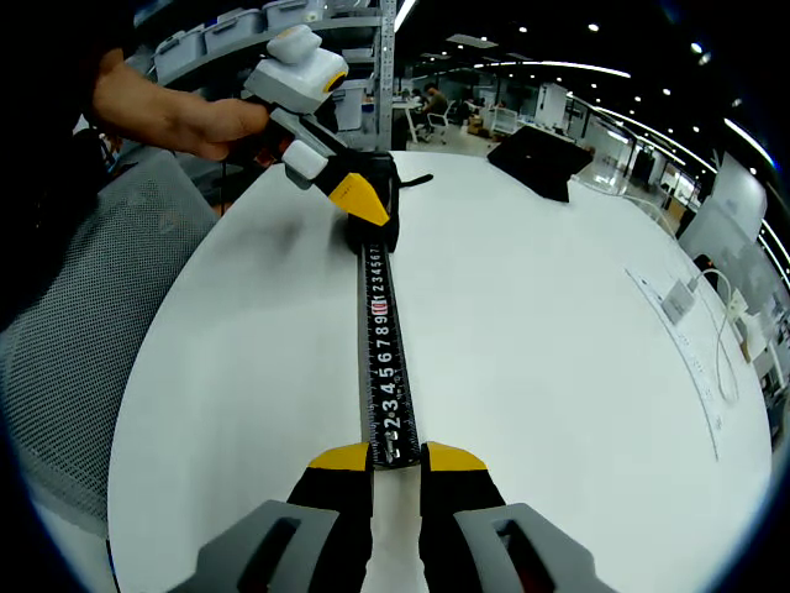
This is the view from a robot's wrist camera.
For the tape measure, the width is 2 cm.
